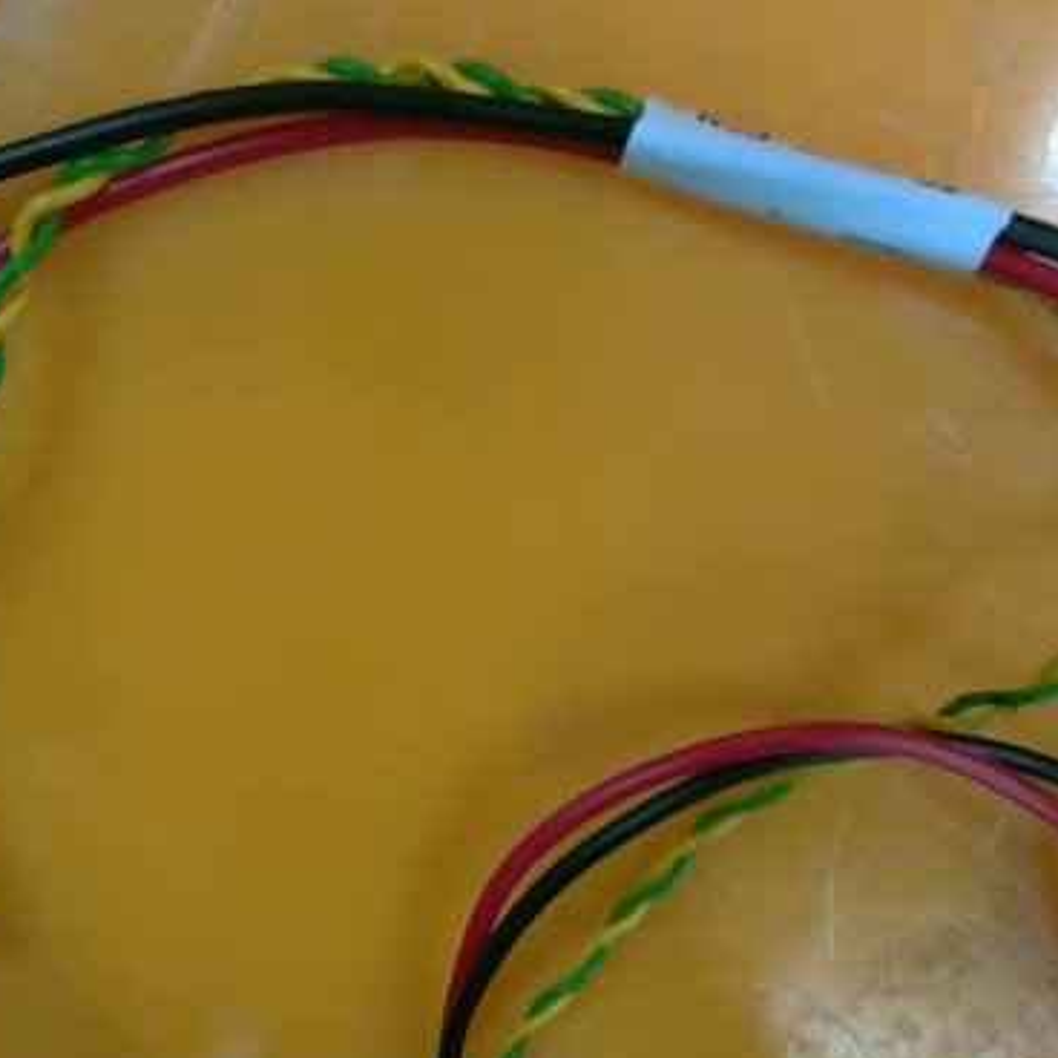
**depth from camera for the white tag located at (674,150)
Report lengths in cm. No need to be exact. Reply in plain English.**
7 centimetres.

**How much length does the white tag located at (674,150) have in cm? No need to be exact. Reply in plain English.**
2 centimetres.

